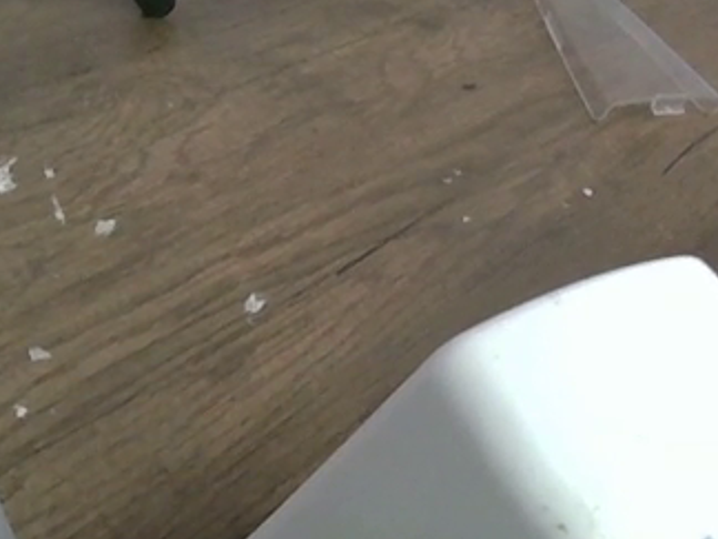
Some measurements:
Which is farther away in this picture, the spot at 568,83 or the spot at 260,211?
The spot at 568,83
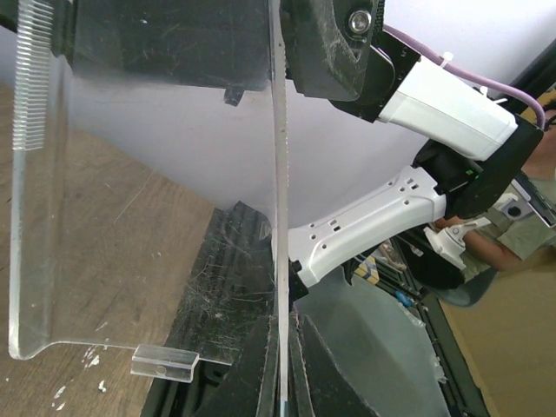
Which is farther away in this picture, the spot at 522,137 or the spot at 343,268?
The spot at 343,268
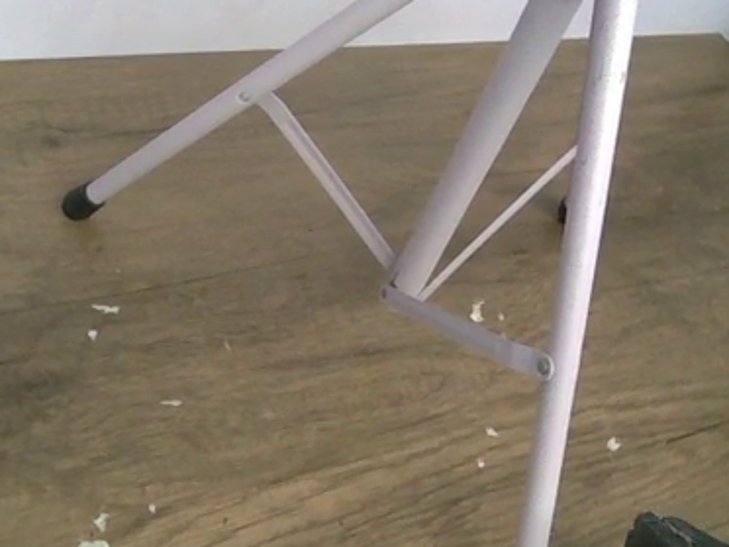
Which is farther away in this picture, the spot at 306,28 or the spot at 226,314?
The spot at 306,28
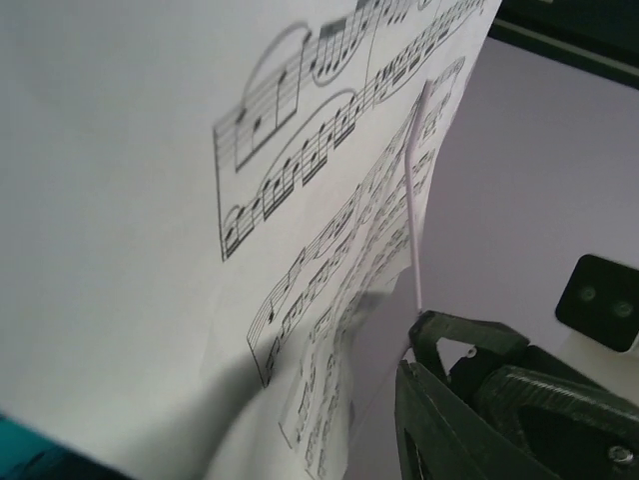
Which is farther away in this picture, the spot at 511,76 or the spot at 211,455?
The spot at 511,76
